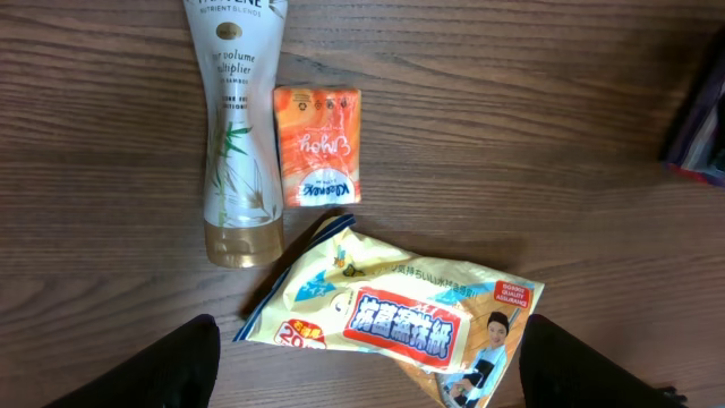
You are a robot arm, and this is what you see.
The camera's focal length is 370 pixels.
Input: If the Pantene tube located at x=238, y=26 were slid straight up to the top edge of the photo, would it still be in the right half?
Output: no
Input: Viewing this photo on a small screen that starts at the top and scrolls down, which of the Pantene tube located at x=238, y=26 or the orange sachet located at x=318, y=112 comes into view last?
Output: the orange sachet
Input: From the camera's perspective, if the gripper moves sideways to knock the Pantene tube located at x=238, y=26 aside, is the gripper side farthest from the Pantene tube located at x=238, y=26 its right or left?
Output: right
